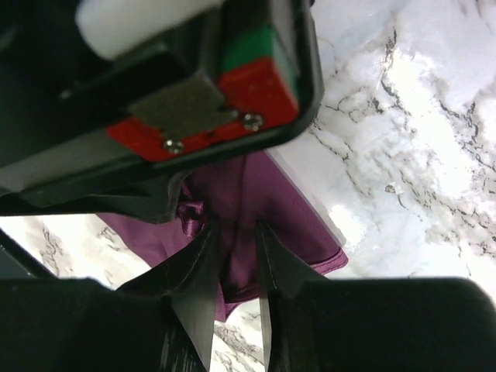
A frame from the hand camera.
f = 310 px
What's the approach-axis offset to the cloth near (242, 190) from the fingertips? about 9 mm
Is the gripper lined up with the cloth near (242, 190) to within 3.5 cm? yes
